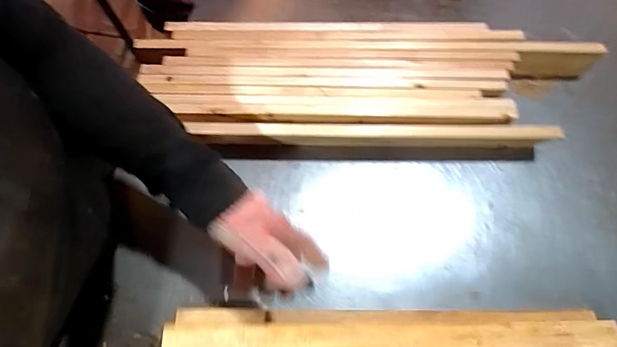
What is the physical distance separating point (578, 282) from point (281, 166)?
412mm

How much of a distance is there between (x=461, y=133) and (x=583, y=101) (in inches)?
9.03

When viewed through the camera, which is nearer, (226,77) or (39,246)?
(39,246)

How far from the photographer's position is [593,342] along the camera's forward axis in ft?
1.34

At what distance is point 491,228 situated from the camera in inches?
19.75

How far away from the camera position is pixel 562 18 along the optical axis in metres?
0.59

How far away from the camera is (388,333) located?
1.201 feet

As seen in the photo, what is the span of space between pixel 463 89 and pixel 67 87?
1.473 ft

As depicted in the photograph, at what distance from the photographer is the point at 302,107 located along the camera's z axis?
495mm

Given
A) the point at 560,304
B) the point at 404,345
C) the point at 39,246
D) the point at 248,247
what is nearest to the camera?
the point at 39,246

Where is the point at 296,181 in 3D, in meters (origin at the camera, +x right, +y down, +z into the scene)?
(-0.016, 0.012, 0.524)

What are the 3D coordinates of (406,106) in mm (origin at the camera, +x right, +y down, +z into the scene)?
(129, -88, 495)

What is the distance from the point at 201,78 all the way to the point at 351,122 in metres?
0.21

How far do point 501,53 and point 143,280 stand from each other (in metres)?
0.56

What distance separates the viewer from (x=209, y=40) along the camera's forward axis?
1.744 feet

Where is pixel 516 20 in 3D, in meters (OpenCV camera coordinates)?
(0.336, -0.247, 0.608)

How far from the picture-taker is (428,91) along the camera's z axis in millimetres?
503

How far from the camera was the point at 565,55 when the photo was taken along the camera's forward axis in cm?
53.1

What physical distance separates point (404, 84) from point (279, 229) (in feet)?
0.90

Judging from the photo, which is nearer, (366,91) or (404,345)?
(404,345)

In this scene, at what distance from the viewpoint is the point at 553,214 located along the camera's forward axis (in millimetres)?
511

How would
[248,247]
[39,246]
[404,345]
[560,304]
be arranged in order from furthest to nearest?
[560,304]
[404,345]
[248,247]
[39,246]

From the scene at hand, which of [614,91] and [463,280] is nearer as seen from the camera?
[463,280]
